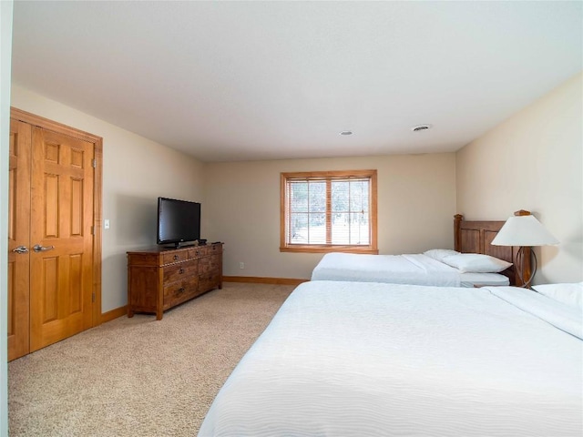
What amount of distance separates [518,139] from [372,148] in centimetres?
191

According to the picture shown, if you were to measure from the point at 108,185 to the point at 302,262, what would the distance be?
3.27 meters

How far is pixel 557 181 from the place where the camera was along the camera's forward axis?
238 centimetres

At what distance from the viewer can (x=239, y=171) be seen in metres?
5.39

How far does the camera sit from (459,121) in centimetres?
322

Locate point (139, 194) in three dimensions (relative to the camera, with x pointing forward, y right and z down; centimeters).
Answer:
(387, -213, -34)

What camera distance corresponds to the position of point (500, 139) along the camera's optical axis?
328 centimetres

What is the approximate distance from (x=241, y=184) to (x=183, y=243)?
5.25 ft

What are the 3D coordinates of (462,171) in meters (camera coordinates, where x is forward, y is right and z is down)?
(4.40, 2.73, -0.75)

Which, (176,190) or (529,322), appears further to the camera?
(176,190)

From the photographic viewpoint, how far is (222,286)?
5.02 meters

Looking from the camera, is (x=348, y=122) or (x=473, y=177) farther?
(x=473, y=177)

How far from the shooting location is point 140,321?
3.31 meters

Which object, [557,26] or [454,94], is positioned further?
[454,94]

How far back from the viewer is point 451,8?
1.49 metres

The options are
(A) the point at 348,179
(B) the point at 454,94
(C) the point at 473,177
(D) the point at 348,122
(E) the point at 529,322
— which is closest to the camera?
(E) the point at 529,322

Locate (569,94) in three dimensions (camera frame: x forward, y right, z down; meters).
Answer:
(2.23, 2.26, -1.01)

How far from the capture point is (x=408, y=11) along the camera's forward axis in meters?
1.51

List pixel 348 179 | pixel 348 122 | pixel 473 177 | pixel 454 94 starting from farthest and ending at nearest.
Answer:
pixel 348 179, pixel 473 177, pixel 348 122, pixel 454 94

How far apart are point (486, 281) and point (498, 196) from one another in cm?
120

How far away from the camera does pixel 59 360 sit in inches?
93.7

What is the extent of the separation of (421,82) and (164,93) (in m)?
2.25

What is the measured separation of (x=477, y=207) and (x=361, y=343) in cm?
365
